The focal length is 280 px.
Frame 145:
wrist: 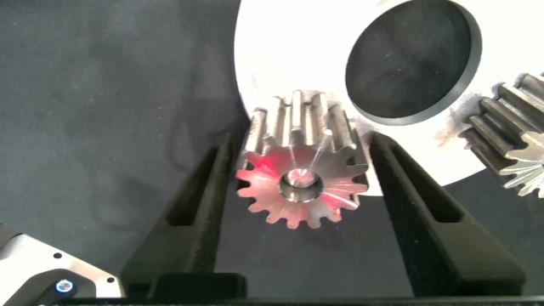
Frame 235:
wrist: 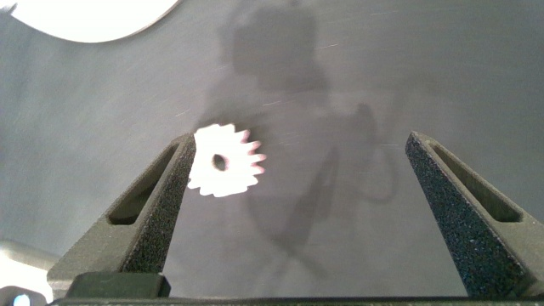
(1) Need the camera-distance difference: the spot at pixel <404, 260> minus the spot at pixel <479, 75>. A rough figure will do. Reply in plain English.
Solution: 65 mm farther.
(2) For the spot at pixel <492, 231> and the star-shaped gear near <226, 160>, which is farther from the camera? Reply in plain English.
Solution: The star-shaped gear near <226, 160> is deeper.
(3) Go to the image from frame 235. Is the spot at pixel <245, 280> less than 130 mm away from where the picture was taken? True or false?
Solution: False.
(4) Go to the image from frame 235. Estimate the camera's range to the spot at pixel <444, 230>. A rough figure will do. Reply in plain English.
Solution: I'd say 97 mm.
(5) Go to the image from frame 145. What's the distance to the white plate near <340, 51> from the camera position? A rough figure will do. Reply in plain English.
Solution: The white plate near <340, 51> sits about 107 mm away.
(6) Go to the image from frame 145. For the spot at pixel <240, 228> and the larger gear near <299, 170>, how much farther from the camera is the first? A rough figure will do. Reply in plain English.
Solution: Around 76 mm deeper.
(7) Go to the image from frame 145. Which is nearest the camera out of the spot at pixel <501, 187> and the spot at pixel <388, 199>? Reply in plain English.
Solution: It looks like the spot at pixel <388, 199> is nearer.
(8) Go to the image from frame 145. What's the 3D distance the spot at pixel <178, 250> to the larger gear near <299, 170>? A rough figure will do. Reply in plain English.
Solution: Around 52 mm, point to point.
